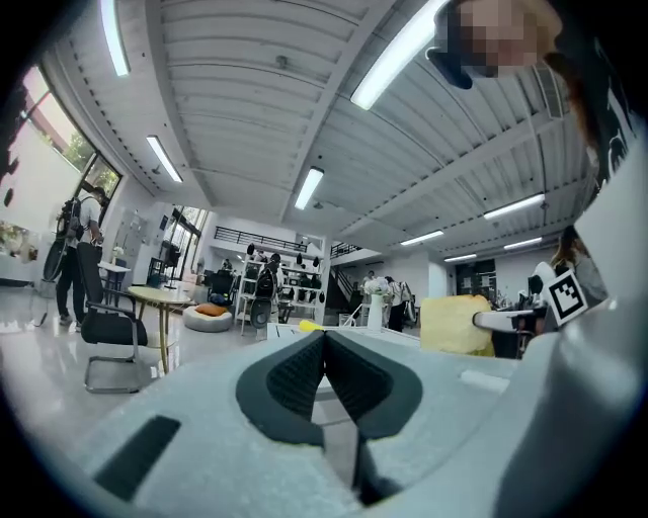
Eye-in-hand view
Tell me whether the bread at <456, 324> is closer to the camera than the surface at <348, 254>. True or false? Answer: true
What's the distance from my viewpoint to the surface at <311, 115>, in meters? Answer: Looks like 1.420 meters.
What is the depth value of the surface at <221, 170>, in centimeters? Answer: Looks like 238.2 centimeters.
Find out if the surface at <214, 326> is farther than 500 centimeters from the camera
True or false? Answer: false
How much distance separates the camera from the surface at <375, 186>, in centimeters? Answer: Somewhere near 255.7 centimeters.
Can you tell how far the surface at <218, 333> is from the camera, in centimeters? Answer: It's 221.3 centimeters away.
